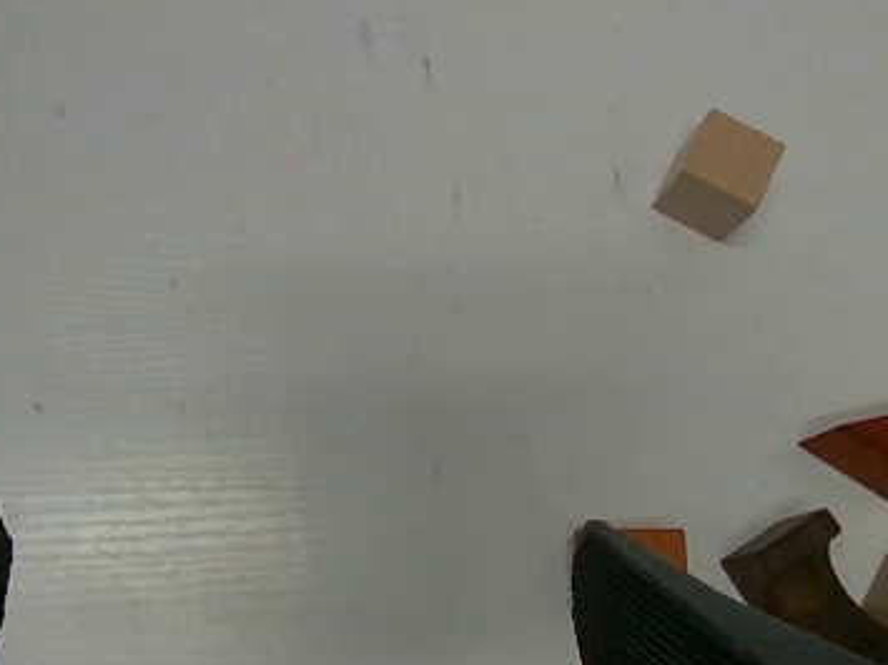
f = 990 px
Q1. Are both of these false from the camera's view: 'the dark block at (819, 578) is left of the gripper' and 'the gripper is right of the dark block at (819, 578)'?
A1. yes

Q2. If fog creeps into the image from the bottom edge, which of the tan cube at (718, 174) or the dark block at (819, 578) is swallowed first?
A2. the dark block

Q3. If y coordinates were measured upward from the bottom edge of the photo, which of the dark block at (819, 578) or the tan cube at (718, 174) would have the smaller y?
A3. the dark block

